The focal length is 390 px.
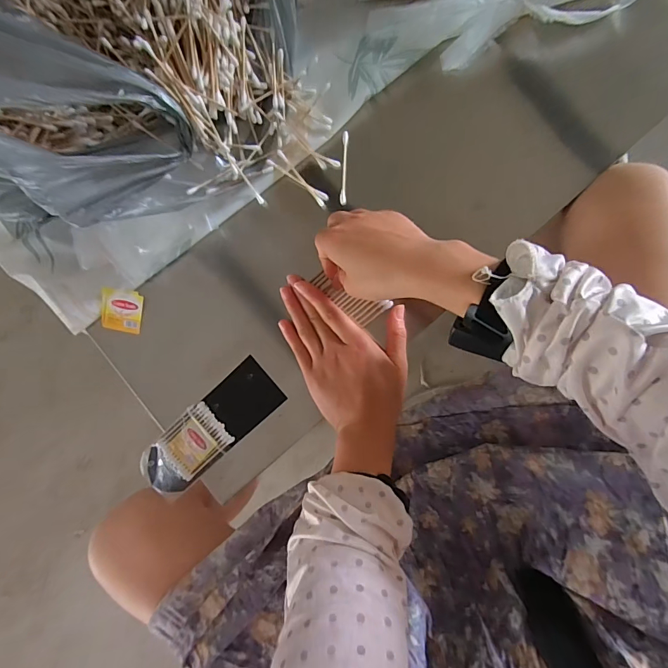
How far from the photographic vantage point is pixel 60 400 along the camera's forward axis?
3.752 feet

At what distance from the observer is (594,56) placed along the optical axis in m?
0.366

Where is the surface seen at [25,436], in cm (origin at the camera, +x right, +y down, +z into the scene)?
(-88.5, 29.5, 112.4)

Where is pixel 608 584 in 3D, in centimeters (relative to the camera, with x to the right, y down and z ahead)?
(20.8, 19.0, 29.8)

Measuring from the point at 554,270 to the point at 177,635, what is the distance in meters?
0.442

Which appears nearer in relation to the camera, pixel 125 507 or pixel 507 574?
pixel 507 574

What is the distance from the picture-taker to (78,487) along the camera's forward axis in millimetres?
1105

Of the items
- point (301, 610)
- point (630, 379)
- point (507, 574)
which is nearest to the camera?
point (630, 379)

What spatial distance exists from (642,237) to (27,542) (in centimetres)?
153.1

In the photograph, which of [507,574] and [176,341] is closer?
[507,574]

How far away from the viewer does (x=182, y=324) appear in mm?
438

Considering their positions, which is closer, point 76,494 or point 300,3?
point 300,3

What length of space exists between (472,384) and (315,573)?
21.9 cm

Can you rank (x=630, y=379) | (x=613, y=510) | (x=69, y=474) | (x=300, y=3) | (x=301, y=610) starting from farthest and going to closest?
(x=69, y=474)
(x=300, y=3)
(x=613, y=510)
(x=301, y=610)
(x=630, y=379)

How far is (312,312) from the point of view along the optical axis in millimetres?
381

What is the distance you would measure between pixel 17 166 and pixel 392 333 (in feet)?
1.070

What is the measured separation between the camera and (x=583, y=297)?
216 millimetres

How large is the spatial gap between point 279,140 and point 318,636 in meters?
0.408

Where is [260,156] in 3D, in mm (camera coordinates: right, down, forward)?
(-76, -182, 403)

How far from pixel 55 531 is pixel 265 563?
1070mm

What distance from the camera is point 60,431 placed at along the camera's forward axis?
1.134 meters

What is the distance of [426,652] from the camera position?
1.117 ft

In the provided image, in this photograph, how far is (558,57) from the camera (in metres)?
0.375
